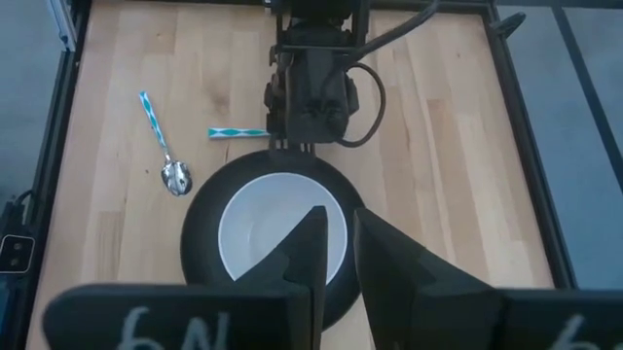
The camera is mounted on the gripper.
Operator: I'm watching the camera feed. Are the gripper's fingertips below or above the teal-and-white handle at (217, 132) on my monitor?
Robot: Below
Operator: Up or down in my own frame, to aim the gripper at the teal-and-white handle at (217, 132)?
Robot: Down
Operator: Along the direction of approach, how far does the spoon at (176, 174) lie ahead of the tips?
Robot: 33.1 centimeters
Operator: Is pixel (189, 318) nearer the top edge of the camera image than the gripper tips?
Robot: No
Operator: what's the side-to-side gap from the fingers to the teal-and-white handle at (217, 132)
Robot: 15.4 centimeters to the left
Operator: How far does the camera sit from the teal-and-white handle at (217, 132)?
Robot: 48.2 centimeters
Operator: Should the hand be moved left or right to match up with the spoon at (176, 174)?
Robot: Left
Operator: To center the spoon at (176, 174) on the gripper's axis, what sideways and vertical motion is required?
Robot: 20.6 centimeters to the left, then 10.5 centimeters down
